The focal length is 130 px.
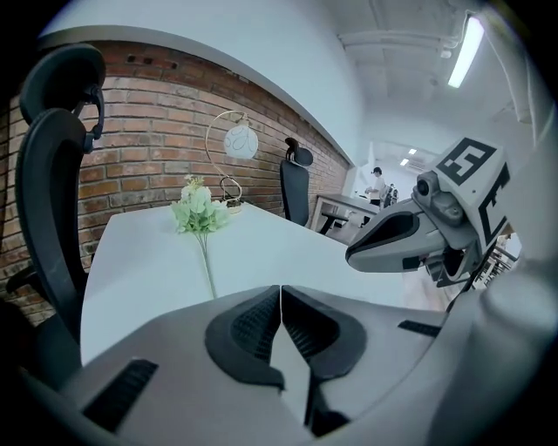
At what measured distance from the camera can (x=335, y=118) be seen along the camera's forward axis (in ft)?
3.683

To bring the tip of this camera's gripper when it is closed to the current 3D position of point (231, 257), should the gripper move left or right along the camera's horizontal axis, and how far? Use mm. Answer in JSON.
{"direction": "left", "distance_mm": 112}

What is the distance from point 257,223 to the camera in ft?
1.488

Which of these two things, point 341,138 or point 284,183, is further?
point 341,138

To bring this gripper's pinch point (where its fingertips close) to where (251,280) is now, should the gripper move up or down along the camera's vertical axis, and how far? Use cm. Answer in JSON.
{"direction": "down", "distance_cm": 4.9}

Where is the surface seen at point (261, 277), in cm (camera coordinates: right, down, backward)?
(-3.3, 10.2, -22.9)

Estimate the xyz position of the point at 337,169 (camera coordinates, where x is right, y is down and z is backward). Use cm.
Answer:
(96.8, -89.1, -201.7)

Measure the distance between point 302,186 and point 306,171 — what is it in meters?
0.191

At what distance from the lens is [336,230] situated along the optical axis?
2.718 m

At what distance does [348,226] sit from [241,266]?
11.359ft

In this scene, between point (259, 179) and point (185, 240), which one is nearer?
point (185, 240)

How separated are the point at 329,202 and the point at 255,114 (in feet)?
4.244

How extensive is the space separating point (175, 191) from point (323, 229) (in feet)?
3.816

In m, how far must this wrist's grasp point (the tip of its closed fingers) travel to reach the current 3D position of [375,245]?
0.101

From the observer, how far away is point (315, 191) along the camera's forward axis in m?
1.607

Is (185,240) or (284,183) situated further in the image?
(284,183)

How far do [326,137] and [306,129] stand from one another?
341mm

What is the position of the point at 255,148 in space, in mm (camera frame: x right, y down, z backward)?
(-96, -281, -457)

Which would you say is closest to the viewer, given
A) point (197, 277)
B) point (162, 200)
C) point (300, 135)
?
point (197, 277)

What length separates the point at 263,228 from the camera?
425mm

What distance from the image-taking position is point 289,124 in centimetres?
87.0

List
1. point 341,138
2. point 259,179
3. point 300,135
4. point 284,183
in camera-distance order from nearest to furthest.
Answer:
1. point 284,183
2. point 259,179
3. point 300,135
4. point 341,138

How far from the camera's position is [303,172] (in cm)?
100.0

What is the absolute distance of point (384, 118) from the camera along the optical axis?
1.822 metres

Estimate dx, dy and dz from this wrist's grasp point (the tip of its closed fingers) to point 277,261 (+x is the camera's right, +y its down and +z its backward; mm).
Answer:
(-14, 34, -171)

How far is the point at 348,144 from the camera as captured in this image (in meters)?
1.672

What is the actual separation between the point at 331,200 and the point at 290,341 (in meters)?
1.638
